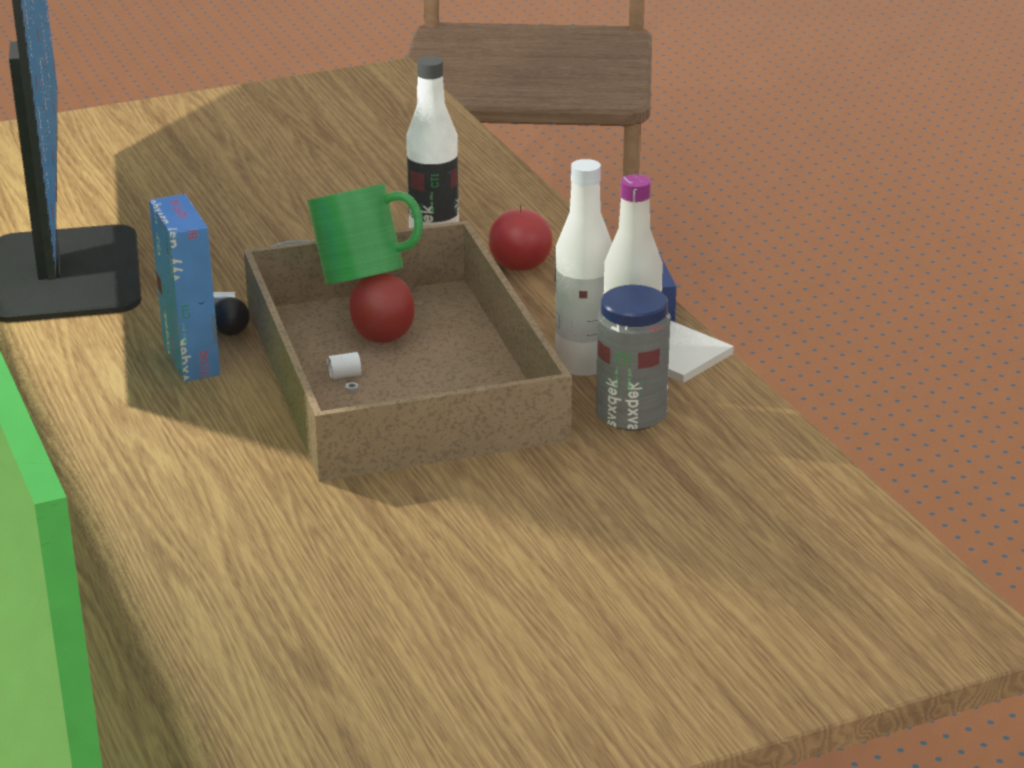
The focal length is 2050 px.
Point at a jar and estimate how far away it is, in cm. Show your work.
Pixel: (632, 357)
Edge pixels: (631, 430), (634, 285)
Span in pixels = √((634 − 631)² + (430 − 285)²) = 145 px
Physical span ≈ 14.7 cm
Depth = focal length × physical span / span in pixels = 2050 × 14.7 / 145 = 207.8 cm
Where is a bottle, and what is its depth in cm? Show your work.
Pixel: (432, 149)
Edge pixels: (429, 56), (434, 224)
Span in pixels = √((434 − 429)² + (224 − 56)²) = 168 px
Physical span ≈ 20.0 cm
Depth = focal length × physical span / span in pixels = 2050 × 20.0 / 168 = 244.0 cm
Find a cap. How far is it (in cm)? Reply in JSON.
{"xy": [344, 365], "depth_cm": 216.9}
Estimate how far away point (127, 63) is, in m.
4.932
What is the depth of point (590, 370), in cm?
219.0
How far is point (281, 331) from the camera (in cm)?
212.4
